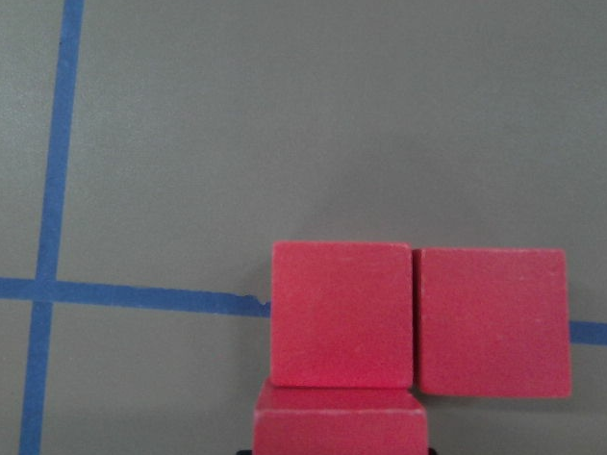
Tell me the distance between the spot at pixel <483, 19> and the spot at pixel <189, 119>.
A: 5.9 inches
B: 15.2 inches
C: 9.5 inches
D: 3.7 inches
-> A
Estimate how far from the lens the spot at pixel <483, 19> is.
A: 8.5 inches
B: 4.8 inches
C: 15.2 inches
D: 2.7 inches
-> A
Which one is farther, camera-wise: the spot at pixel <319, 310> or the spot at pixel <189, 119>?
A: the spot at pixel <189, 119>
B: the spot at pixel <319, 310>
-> A
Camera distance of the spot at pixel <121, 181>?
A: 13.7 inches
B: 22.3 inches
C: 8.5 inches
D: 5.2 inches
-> C
